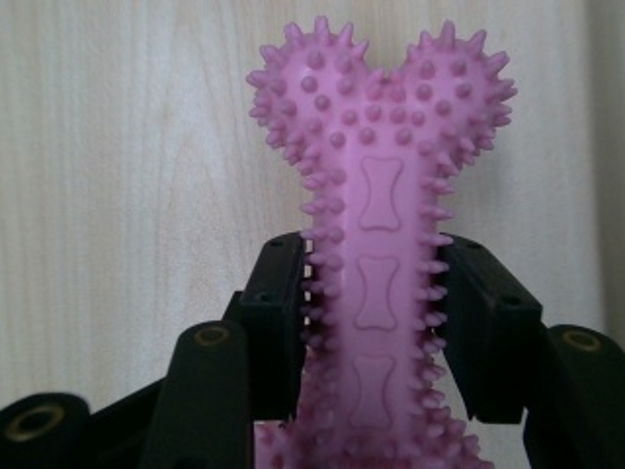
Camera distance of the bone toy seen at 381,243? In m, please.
The camera is 0.075 metres from the bone toy seen at 381,243.
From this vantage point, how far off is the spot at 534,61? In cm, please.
The depth is 13.0 centimetres.
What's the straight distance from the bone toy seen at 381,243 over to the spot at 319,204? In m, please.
0.013 metres
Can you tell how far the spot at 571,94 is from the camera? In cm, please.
12.9 centimetres, roughly.
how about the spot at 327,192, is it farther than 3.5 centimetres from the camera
Yes.
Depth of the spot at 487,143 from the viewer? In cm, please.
I'd say 8.0 centimetres.
